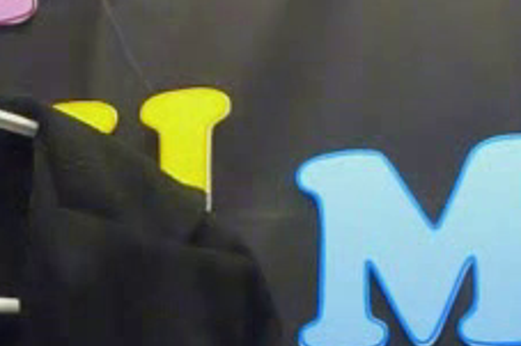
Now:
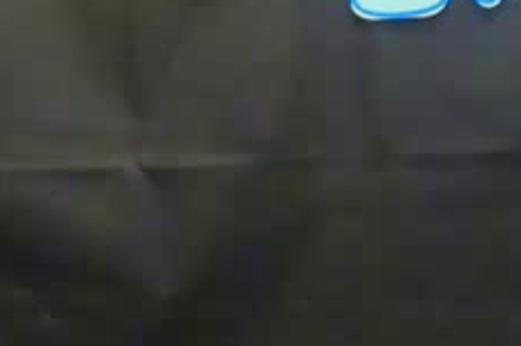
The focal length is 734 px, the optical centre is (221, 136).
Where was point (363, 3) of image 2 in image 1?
[311, 342]
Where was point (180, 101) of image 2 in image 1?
out of view
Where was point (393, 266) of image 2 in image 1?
out of view
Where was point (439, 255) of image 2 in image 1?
out of view
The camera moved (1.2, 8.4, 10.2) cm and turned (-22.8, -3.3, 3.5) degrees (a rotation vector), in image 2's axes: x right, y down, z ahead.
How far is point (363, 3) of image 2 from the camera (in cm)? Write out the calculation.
In image 1: (311, 342)
Lens distortion: too large to triangulate
Depth by eye ≈ 78.2 cm
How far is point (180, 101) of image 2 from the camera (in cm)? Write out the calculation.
In image 1: out of view, so can't triangulate
Depth by eye ≈ 82.6 cm
